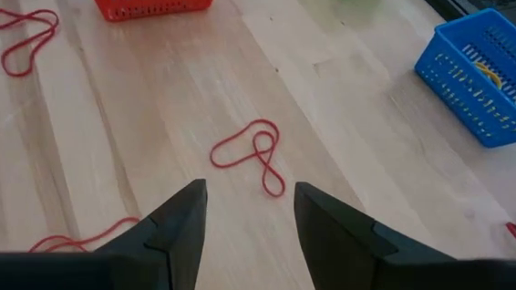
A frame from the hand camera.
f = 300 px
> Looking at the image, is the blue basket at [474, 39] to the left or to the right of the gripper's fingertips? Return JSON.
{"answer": "right"}
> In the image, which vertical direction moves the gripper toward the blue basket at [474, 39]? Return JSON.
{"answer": "up"}
